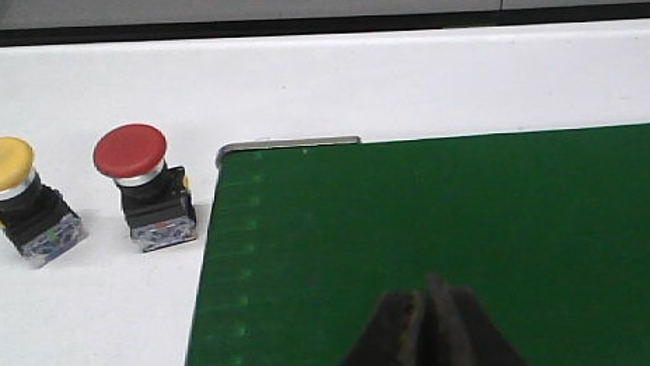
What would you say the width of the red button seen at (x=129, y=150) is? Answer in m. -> Around 0.037 metres.
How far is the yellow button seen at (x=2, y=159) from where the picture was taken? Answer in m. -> Around 0.371 metres.
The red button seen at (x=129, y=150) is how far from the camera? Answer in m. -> Around 0.375 metres.
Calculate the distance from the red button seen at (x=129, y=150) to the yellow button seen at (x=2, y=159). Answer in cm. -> Around 6.6 centimetres.
